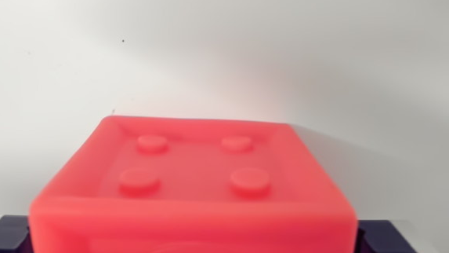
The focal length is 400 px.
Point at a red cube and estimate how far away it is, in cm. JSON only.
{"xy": [171, 214], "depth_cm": 6.8}
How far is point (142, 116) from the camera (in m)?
0.113
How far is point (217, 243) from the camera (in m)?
0.069
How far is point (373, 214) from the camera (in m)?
0.122
